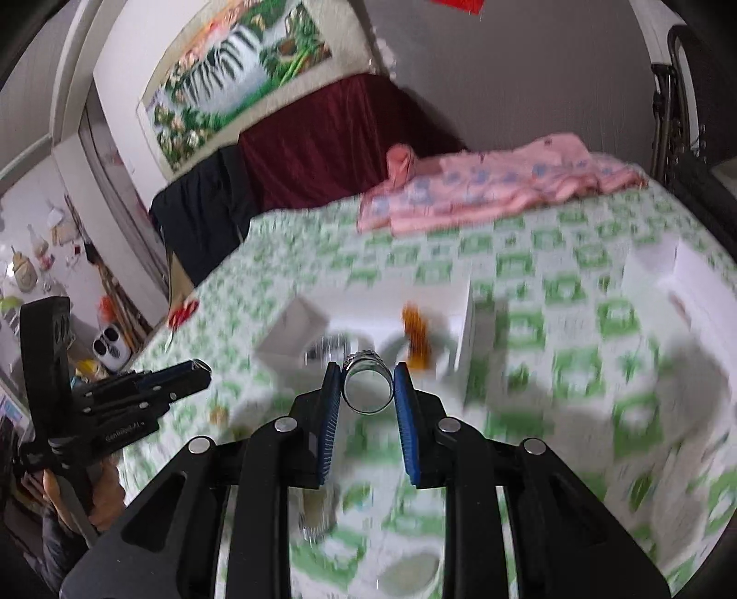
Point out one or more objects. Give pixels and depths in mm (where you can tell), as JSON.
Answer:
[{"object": "white box", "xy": [463, 332], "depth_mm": 181}, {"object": "silver-edged pendant", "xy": [316, 512], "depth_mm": 154}, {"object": "gold ring", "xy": [219, 415]}, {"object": "white lid", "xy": [681, 286]}]

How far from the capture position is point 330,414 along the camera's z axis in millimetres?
88

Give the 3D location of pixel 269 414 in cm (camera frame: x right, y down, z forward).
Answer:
(-9.1, 10.6, 24.0)

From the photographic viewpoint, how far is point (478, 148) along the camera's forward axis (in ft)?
2.10

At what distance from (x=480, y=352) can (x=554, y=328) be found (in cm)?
6.9

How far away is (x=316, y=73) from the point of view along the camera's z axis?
59.5 cm

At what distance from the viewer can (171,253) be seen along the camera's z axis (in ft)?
3.22

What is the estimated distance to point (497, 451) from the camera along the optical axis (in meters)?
0.07

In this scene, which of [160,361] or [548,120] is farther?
[548,120]

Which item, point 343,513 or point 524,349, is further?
point 524,349

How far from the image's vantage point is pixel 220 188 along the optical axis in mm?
851

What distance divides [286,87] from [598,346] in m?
0.93

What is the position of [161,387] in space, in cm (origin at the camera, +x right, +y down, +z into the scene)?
(-14.7, 6.1, 15.7)

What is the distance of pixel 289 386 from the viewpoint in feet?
0.84

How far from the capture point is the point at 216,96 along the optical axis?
2.342ft

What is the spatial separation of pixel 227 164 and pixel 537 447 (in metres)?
1.07

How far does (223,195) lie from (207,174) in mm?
104

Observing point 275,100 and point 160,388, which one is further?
point 275,100
